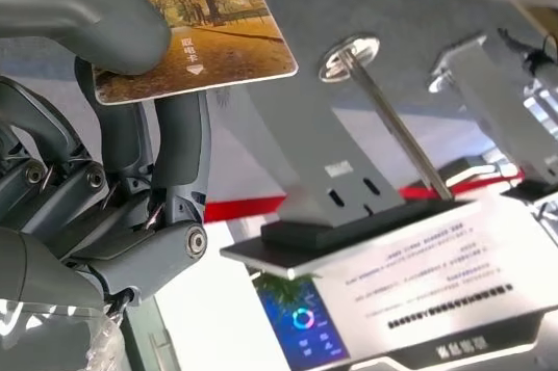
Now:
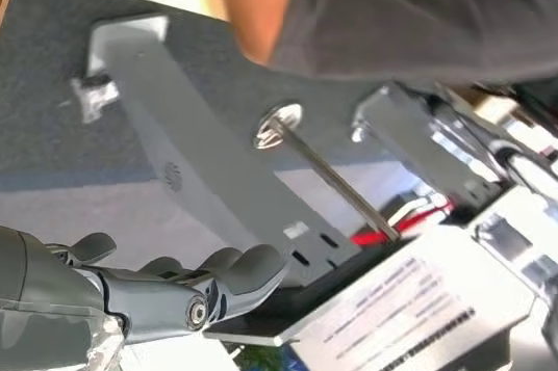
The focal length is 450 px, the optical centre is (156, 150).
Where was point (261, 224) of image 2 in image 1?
[304, 160]
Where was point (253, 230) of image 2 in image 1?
[294, 163]
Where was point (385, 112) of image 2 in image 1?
[475, 64]
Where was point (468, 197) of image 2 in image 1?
[544, 173]
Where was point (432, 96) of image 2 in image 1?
[538, 51]
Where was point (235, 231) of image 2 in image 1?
[274, 159]
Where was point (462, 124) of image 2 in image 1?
out of view
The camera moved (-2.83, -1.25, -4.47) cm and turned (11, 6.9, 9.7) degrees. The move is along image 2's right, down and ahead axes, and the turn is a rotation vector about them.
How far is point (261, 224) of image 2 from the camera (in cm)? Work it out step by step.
In image 1: (304, 160)
Lens distortion: small
With the camera's turn undone = (304, 160) rotated by (-11, -6.9, -9.7) degrees = (255, 225)
Shift in x = 255 - 261 = -6 px, too small to triangulate
Depth by eye ~ 106.0 cm
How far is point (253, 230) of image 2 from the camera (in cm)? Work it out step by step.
In image 1: (294, 163)
Lens distortion: small
With the camera's turn undone = (294, 163) rotated by (-11, -6.9, -9.7) degrees = (246, 230)
Shift in x = 246 - 253 = -7 px, too small to triangulate
Depth by eye ~ 104.6 cm
